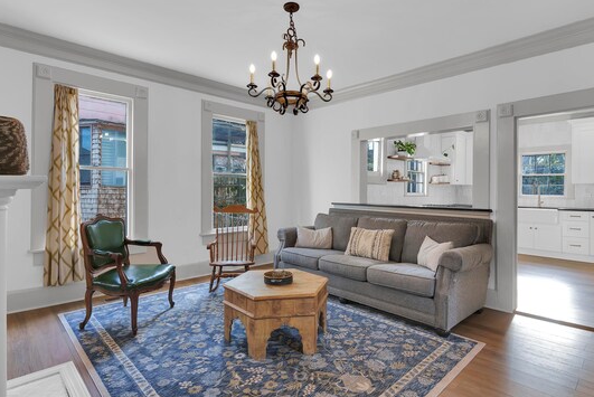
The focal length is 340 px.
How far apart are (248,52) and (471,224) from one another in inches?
122

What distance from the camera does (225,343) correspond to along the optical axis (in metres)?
2.81

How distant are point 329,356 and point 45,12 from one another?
380cm

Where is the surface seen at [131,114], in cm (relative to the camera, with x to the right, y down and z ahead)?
(-210, -107, 429)

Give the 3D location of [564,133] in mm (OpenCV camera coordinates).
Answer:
(5135, -1253, 6479)

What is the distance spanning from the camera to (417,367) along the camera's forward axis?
2478 mm

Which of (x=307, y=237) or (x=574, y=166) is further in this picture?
(x=574, y=166)

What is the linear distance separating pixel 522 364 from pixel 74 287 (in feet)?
14.4

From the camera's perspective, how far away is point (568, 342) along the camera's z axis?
2891mm

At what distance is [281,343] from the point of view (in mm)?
2804

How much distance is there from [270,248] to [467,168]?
4756mm

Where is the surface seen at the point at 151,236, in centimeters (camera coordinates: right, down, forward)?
(-187, 48, 439)

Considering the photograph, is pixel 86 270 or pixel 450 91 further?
pixel 450 91

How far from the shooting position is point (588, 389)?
2225 millimetres

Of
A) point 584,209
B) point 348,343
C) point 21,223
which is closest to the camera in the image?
point 348,343

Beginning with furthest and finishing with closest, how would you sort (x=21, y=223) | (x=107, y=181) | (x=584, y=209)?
1. (x=584, y=209)
2. (x=107, y=181)
3. (x=21, y=223)

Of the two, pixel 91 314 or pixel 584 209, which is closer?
pixel 91 314

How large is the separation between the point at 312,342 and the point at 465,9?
119 inches

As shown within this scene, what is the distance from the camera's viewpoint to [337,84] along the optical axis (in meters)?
4.90

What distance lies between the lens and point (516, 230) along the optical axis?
143 inches

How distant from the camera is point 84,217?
4.01m

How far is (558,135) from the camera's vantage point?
6.55m

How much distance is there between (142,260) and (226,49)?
2.77 meters
